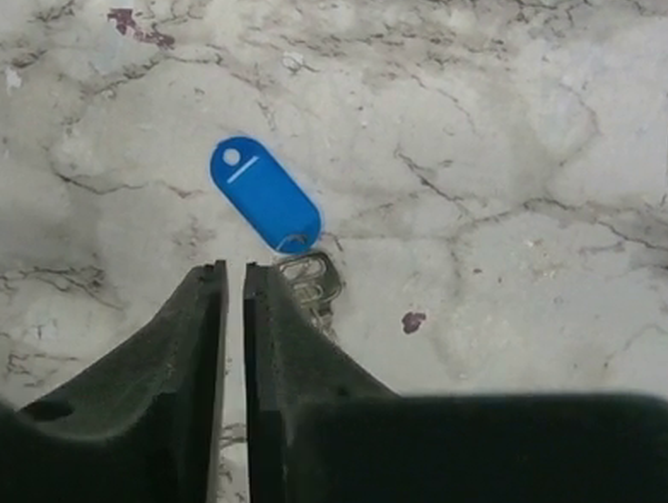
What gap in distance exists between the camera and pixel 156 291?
9.86 inches

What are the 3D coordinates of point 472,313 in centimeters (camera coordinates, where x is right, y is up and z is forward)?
(5.1, -2.3, 25.8)

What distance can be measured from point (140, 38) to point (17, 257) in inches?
3.75

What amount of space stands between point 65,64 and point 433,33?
130mm

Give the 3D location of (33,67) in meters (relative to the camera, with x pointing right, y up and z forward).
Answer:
(-0.108, 0.066, 0.226)

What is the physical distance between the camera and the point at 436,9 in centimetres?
22.8

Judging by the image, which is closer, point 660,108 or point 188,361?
point 188,361

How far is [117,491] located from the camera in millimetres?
55

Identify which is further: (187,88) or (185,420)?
(187,88)

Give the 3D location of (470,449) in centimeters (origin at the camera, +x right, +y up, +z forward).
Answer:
(0.7, -1.0, 3.4)

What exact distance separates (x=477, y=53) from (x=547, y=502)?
8.62 inches

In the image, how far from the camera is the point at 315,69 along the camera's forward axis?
0.232 m

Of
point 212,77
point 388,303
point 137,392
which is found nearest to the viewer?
point 137,392

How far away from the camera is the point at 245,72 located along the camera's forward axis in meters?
0.231

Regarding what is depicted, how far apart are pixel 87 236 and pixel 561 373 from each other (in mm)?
185

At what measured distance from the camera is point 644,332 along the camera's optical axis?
263 millimetres

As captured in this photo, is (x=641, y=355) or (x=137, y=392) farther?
(x=641, y=355)

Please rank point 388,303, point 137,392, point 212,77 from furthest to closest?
point 388,303 > point 212,77 > point 137,392

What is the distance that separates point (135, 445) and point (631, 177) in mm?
227

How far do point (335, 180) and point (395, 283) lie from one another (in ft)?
0.146

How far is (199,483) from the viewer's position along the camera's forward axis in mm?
109

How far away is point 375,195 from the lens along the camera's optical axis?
9.63 inches

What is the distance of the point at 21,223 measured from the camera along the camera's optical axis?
0.241m
